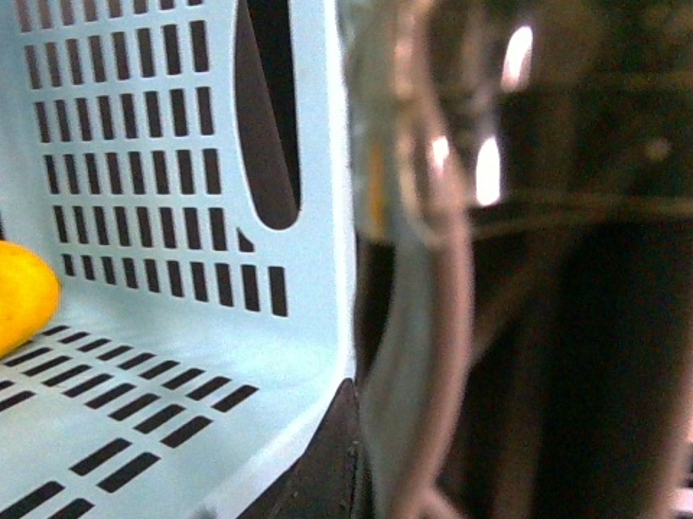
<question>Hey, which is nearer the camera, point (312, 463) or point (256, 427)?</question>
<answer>point (312, 463)</answer>
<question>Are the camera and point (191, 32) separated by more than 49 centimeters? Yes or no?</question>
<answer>no</answer>
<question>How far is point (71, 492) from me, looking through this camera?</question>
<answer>about 18.9 centimeters</answer>
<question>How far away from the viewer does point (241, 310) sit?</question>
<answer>about 28.4 centimeters</answer>
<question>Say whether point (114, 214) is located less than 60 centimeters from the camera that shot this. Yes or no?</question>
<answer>yes</answer>
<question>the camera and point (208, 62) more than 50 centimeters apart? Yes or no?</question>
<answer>no</answer>
